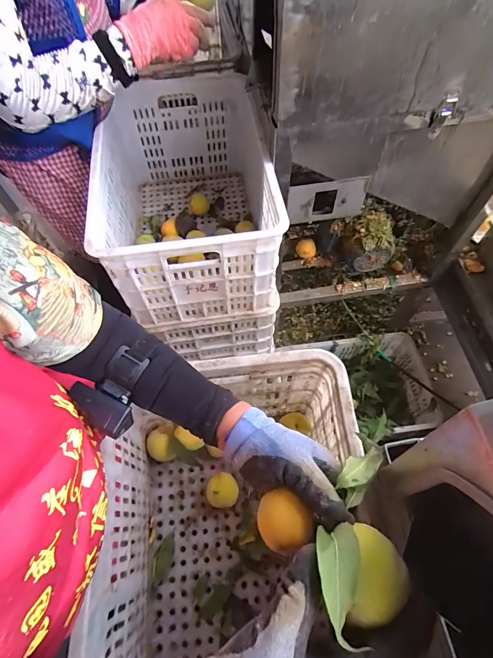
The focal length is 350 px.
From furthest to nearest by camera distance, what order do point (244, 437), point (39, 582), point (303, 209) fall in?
point (303, 209)
point (244, 437)
point (39, 582)

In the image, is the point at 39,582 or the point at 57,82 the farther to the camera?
the point at 57,82

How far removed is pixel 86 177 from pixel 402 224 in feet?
3.612

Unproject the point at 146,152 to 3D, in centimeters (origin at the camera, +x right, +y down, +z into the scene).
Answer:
(-27.9, -49.2, 98.4)

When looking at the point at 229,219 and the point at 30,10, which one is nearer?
the point at 30,10

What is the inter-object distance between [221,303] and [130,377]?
47.4 cm

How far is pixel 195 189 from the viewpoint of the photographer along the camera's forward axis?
1.064 metres

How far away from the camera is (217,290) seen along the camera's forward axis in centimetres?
77.1

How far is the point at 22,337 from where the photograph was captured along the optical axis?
257 mm

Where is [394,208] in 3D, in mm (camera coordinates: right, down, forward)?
(547, -445, 1300)

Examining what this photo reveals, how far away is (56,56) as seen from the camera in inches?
21.66

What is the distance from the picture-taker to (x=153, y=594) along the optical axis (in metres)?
0.596

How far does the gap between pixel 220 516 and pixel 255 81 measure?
0.853 meters

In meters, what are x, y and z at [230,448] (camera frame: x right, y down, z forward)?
(-0.016, 0.119, 0.350)

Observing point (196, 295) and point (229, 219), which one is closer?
point (196, 295)

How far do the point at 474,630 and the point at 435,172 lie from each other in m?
0.904

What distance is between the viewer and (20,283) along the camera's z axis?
0.257 meters

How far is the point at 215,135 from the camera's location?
0.982 meters

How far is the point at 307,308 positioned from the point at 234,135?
91.9cm

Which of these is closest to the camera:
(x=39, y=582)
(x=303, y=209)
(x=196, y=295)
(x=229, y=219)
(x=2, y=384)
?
(x=2, y=384)

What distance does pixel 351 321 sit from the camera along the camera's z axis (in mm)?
1671

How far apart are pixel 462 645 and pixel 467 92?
32.18 inches

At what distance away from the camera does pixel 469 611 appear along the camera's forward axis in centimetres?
29.8
